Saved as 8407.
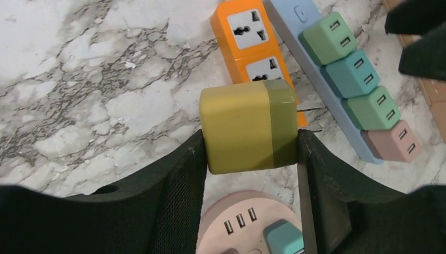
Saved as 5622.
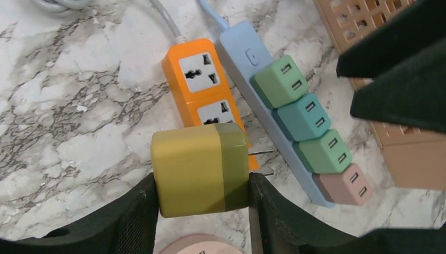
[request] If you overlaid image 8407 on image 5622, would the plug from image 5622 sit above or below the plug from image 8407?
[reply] below
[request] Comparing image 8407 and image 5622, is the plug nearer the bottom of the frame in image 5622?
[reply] yes
